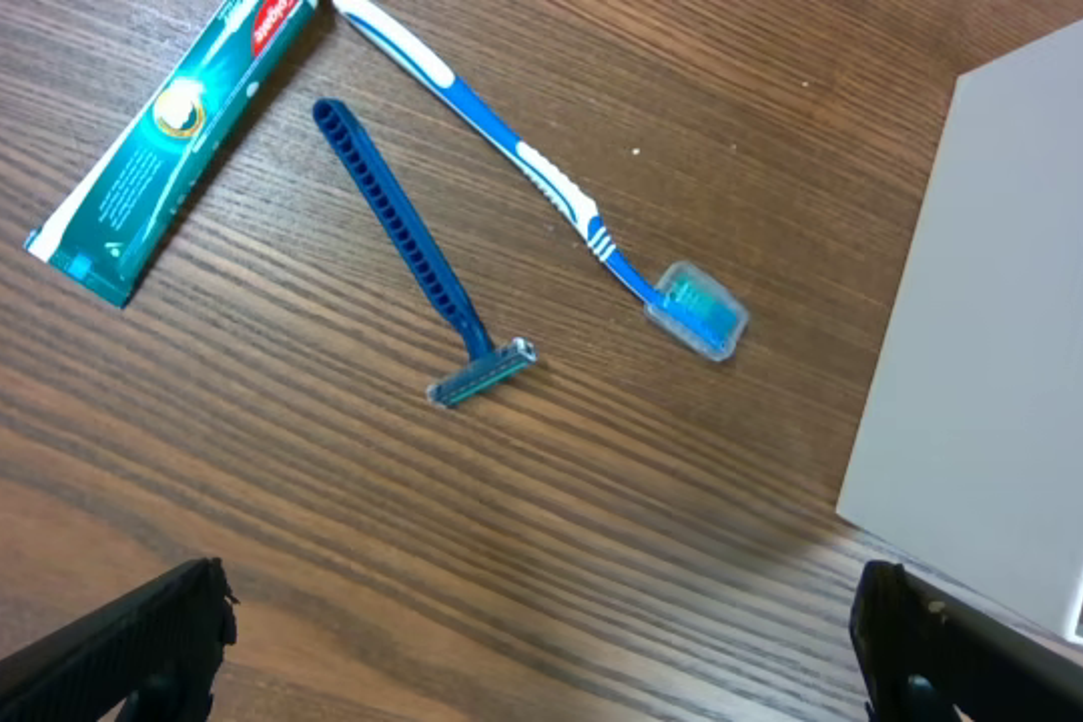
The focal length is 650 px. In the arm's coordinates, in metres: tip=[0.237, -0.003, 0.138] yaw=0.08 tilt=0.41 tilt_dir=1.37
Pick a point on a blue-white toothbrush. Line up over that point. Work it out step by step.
Blue-white toothbrush: pixel (692, 307)
Going straight down, the gripper lands at: (494, 426)
Offset right in the image ≈ 0.072 m
Offset up in the image ≈ 0.045 m
Image right, in the arm's axes = (cos(yaw), sin(yaw)) = (cos(0.08), sin(0.08)) = (0.997, 0.080)
Image up, in the arm's axes = (-sin(yaw), cos(yaw)) = (-0.080, 0.997)
Move = offset right × image right + offset up × image up = 0.072 × (0.997, 0.080) + 0.045 × (-0.080, 0.997) = (0.068, 0.051) m
Target = tip + move = (0.237, -0.003) + (0.068, 0.051) = (0.305, 0.048) m
Distance to move = √(0.068² + 0.051²) = 0.085 m
Lined up before moving (within 0.02 m)? 0.085 ≥ 0.02, so no
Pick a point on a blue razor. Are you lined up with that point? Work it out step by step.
Blue razor: pixel (496, 364)
Going straight down, the gripper lands at: (494, 426)
Offset right in the image ≈ 0.000 m
Offset up in the image ≈ 0.025 m
Image right, in the arm's axes = (cos(yaw), sin(yaw)) = (cos(0.08), sin(0.08)) = (0.997, 0.080)
Image up, in the arm's axes = (-sin(yaw), cos(yaw)) = (-0.080, 0.997)
Move = offset right × image right + offset up × image up = 0.000 × (0.997, 0.080) + 0.025 × (-0.080, 0.997) = (-0.002, 0.025) m
Target = tip + move = (0.237, -0.003) + (-0.002, 0.025) = (0.235, 0.022) m
Distance to move = √((-0.002)² + 0.025²) = 0.025 m
Lined up (within 0.02 m)? 0.025 ≥ 0.02, so no
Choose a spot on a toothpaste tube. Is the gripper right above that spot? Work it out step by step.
Toothpaste tube: pixel (99, 233)
Going straight down, the gripper lands at: (494, 426)
Offset right in the image ≈ -0.132 m
Offset up in the image ≈ 0.068 m
Image right, in the arm's axes = (cos(yaw), sin(yaw)) = (cos(0.08), sin(0.08)) = (0.997, 0.080)
Image up, in the arm's axes = (-sin(yaw), cos(yaw)) = (-0.080, 0.997)
Move = offset right × image right + offset up × image up = -0.132 × (0.997, 0.080) + 0.068 × (-0.080, 0.997) = (-0.137, 0.057) m
Target = tip + move = (0.237, -0.003) + (-0.137, 0.057) = (0.100, 0.054) m
Distance to move = √((-0.137)² + 0.057²) = 0.148 m
Lined up (within 0.02 m)? 0.148 ≥ 0.02, so no
